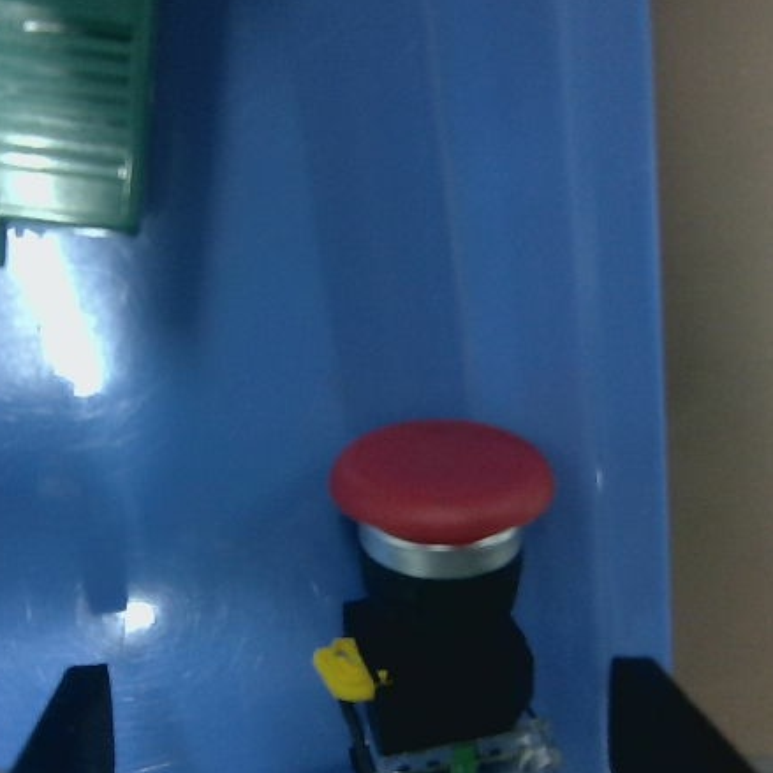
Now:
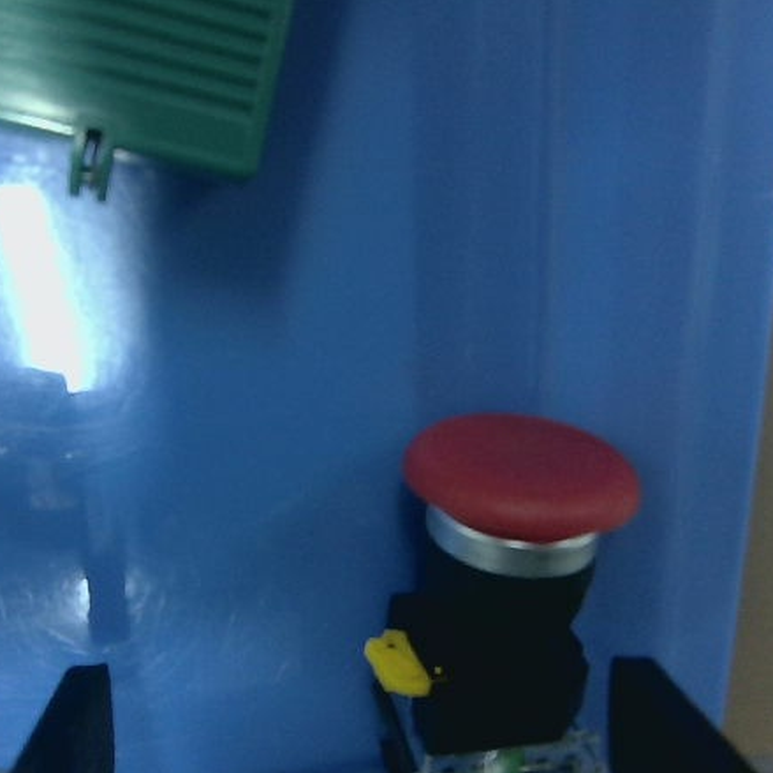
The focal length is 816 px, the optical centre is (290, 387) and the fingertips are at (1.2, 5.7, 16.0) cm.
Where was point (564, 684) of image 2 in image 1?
[510, 675]
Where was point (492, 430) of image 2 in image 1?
[415, 439]
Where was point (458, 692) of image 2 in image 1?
[405, 693]
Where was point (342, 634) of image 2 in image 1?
[301, 646]
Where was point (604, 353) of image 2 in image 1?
[512, 352]
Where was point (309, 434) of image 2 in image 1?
[243, 456]
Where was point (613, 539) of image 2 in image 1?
[540, 530]
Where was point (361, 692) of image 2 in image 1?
[327, 700]
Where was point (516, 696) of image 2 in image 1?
[462, 692]
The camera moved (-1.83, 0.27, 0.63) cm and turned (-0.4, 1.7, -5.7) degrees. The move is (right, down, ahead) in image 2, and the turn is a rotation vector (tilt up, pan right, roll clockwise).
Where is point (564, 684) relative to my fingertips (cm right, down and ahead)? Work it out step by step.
Match in image 1: (510, 675)
Lens distortion: small
With the camera's turn undone = (510, 675) rotated by (0.4, -1.7, 5.7) degrees = (455, 686)
Shift in x = 455 − 564 = -109 px
Pixels from centre = 455 − 290 = 165 px
Depth = (focal length × move right − pixels from centre × move ahead) / shift = (816 × (-1.83) − 165 × 0.63) / (-109) = (-1493.28 − 103.95) / (-109) = -1597.23 / (-109) = 14.7 cm
Right of the camera = (x − centre x) × depth / focal length = (564 − 290) × 14.7 / 816 = 4.9 cm
Down from the camera = (y − centre y) × depth / focal length = (684 − 387) × 14.7 / 816 = 5.4 cm
From the fingertips = (right, down, depth) − fingertips = (4.9, 5.4, 14.7) − (1.2, 5.7, 16.0) = (3.7, -0.3, -1.3) cm
Is that point where the fingertips would close? maybe
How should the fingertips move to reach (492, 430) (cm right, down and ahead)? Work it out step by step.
Match in image 1: (415, 439)
Lens distortion: small
With the camera's turn undone = (415, 439) rotated by (0.4, -1.7, 5.7) degrees = (385, 444)
Shift in x = 385 − 492 = -107 px
Pixels from centre = 385 − 290 = 95 px
Depth = (focal length × move right − pixels from centre × move ahead) / shift = (816 × (-1.83) − 95 × 0.63) / (-107) = (-1493.28 − 59.85) / (-107) = -1553.13 / (-107) = 14.5 cm
Right of the camera = (x − centre x) × depth / focal length = (492 − 290) × 14.5 / 816 = 3.6 cm
Down from the camera = (y − centre y) × depth / focal length = (430 − 387) × 14.5 / 816 = 0.8 cm
From the fingertips = (right, down, depth) − fingertips = (3.6, 0.8, 14.5) − (1.2, 5.7, 16.0) = (2.4, -4.9, -1.5) cm
Is that point where the fingertips would close? no
